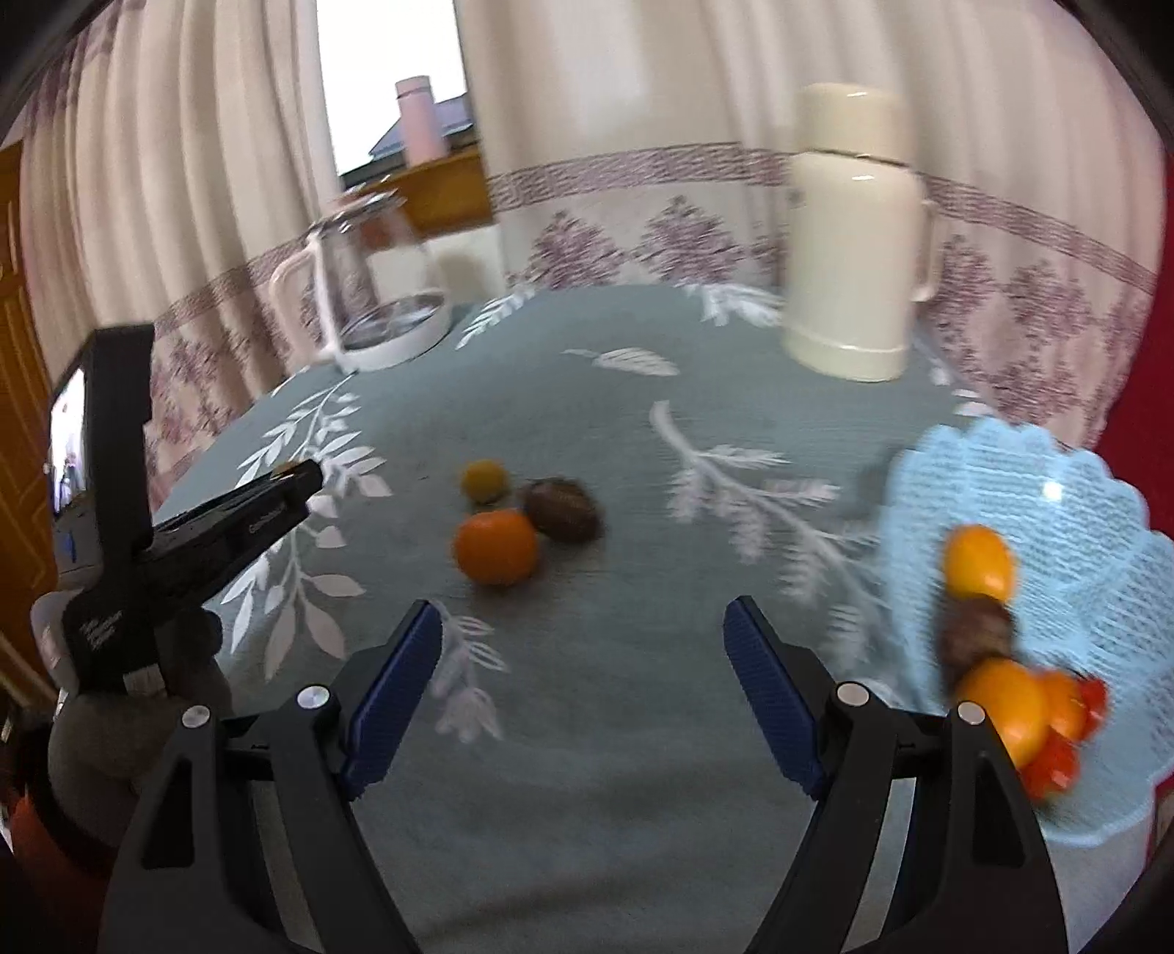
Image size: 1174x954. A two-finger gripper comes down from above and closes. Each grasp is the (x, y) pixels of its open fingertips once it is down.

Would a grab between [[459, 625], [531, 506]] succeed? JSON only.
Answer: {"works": false, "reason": "blocked"}

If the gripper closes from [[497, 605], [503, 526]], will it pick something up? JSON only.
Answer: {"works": true}

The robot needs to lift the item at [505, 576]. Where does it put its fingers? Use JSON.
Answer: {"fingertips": [[446, 563], [559, 564]]}

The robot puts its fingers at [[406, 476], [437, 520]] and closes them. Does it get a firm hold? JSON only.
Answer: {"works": false, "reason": "misses"}

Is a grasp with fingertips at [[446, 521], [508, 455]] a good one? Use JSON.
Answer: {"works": true}

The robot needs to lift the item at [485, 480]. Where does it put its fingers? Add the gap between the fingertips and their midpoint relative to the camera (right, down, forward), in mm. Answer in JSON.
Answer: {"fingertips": [[446, 503], [525, 473]], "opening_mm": 50, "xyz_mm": [-58, 3, 264]}

